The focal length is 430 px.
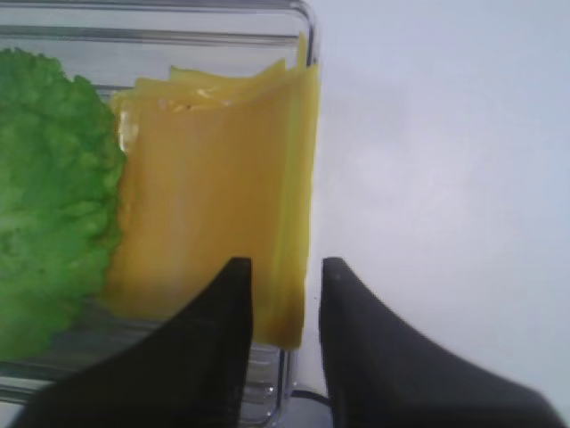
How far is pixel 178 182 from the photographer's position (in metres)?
0.169

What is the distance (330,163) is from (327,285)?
11.1 cm

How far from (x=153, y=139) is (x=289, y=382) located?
0.367ft

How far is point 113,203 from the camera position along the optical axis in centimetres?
16.8

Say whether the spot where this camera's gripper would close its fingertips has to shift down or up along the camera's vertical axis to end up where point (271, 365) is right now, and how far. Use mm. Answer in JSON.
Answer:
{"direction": "down", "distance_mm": 40}

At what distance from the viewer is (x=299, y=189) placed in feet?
0.432

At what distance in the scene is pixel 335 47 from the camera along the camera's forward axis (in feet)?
0.694

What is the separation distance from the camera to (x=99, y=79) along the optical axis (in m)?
0.182

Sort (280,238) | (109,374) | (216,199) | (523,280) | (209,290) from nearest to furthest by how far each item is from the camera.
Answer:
1. (109,374)
2. (209,290)
3. (280,238)
4. (216,199)
5. (523,280)

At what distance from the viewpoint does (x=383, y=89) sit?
0.207 m

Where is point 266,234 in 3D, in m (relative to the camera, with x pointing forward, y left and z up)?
(0.139, 0.007, -0.011)

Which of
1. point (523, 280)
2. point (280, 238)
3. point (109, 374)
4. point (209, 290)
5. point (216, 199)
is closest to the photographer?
point (109, 374)

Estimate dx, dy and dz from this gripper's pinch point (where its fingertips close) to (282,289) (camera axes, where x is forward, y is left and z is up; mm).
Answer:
(7, 1, -1)

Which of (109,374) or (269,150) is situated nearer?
(109,374)

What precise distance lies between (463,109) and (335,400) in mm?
153

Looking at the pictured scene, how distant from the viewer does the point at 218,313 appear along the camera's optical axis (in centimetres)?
8.6

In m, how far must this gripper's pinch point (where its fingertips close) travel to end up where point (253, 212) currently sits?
0.033

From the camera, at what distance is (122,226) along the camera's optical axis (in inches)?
6.61

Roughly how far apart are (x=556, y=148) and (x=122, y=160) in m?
0.186

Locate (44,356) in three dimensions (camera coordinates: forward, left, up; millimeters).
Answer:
(165, 91, -58)

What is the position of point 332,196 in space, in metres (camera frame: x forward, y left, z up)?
(0.203, -0.021, 0.002)

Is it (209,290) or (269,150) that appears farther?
(269,150)

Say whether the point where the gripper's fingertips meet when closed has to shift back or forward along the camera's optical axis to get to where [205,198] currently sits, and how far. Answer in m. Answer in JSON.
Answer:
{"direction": "forward", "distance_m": 0.041}

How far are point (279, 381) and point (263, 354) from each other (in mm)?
12

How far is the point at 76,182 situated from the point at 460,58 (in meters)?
0.177

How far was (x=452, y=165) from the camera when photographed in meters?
0.199
